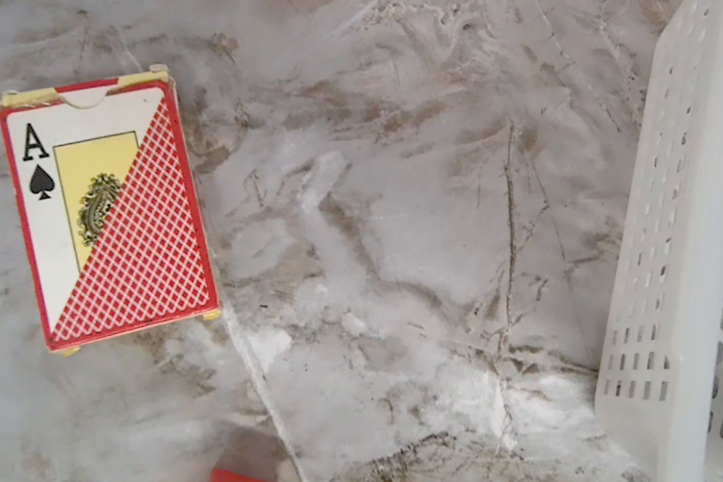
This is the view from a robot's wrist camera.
> Would the playing-card box at (112, 227) have to move rightward in the picture to reach its centre?
Yes.
> In normalised coordinates running from -1 at the left edge to +1 at the right edge, is the playing-card box at (112, 227)'s horizontal coordinate negative or positive?
Negative.
